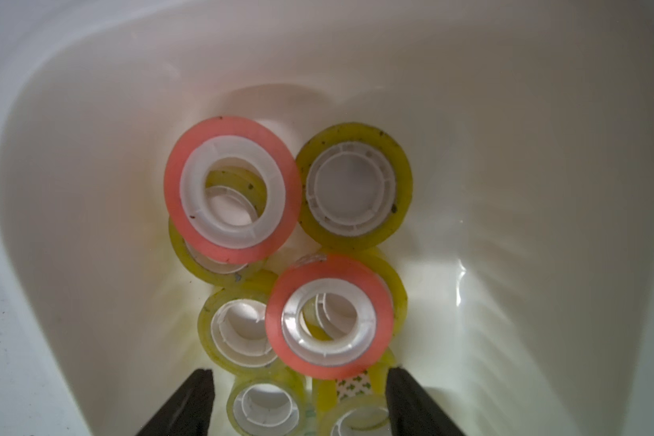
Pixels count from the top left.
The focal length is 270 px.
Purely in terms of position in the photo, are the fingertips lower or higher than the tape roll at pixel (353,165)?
Lower.
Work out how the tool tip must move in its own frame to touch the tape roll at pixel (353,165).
2.3 centimetres to the right, then 6.1 centimetres up, then 4.8 centimetres forward.
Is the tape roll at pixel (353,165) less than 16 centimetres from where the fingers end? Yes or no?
Yes.
